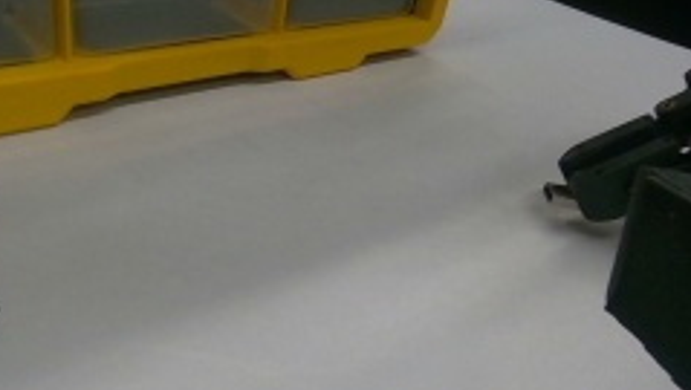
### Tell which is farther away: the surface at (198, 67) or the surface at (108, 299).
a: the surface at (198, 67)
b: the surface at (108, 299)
a

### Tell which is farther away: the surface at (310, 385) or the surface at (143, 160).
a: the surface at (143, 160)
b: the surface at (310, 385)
a

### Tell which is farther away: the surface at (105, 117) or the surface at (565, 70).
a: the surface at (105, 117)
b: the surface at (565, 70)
b

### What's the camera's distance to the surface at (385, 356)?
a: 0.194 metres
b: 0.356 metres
a

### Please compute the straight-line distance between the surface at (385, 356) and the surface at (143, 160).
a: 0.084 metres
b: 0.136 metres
b

